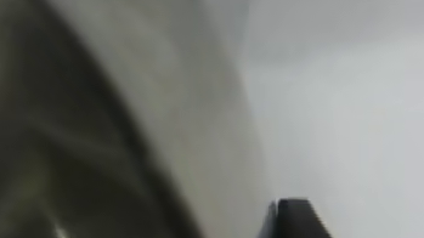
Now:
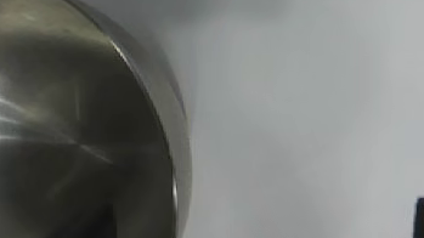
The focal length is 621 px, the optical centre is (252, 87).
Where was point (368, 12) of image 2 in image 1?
out of view
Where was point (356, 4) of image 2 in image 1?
out of view
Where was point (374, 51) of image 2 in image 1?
out of view
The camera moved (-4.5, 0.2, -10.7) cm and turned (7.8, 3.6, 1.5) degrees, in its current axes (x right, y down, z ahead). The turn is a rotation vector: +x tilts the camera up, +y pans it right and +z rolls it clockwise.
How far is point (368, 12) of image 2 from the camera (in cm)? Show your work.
Match in image 1: out of view, so can't triangulate
Estimated depth ≈ 33.1 cm
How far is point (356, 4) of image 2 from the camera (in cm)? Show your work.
Match in image 1: out of view, so can't triangulate
Estimated depth ≈ 33.2 cm
